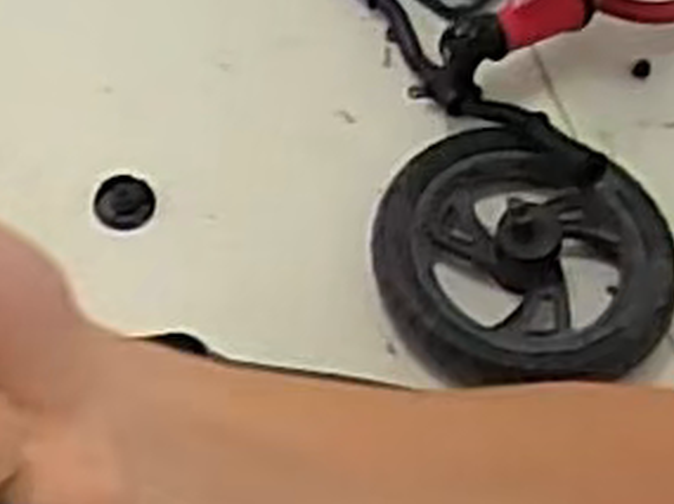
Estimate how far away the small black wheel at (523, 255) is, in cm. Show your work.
Opposite edges: (369, 255), (673, 255)
Actual span ≈ 26.8 cm
Span in the image = 673 − 369 = 304 px
Focal length ≈ 1380 px
Distance = focal length × actual span ÷ span in the image = 1380 × 26.8 ÷ 304 = 121.7 cm
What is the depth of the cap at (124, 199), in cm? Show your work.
Opposite edges: (92, 203), (157, 203)
Actual span ≈ 5.9 cm
Span in the image = 157 − 92 = 65 px
Distance = focal length × actual span ÷ span in the image = 1380 × 5.9 ÷ 65 = 125.3 cm
